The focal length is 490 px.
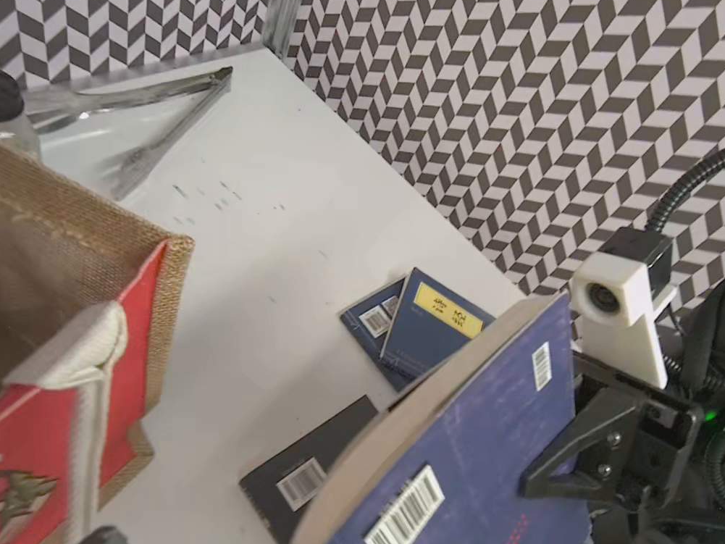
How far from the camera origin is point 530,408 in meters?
0.252

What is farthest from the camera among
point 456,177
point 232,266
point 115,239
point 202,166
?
point 456,177

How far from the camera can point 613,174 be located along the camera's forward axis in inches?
26.19

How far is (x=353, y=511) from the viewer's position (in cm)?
18.1

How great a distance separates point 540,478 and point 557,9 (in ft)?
1.846

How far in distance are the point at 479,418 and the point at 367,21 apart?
2.226ft

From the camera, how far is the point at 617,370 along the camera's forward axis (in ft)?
0.952

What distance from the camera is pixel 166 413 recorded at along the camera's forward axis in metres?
0.415

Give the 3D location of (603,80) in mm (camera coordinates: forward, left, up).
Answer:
(631, -294, 217)

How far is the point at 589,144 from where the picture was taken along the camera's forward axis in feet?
2.189

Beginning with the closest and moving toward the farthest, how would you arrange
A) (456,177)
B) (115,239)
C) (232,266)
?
(115,239)
(232,266)
(456,177)

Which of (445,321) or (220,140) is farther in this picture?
(220,140)

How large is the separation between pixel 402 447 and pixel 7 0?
1.878 feet

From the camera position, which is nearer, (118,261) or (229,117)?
(118,261)

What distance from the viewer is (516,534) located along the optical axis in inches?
10.04

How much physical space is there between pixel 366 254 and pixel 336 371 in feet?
0.647

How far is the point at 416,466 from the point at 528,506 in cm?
10.0

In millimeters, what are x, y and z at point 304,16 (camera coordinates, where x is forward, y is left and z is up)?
(816, 95, 385)

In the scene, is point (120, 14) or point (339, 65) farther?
point (339, 65)

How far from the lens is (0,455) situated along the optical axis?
17.8 cm

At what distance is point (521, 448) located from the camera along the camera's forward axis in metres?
0.251

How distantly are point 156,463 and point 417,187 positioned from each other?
58.3 centimetres

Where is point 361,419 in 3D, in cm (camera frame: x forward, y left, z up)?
(49.0, 0.1, -14.3)
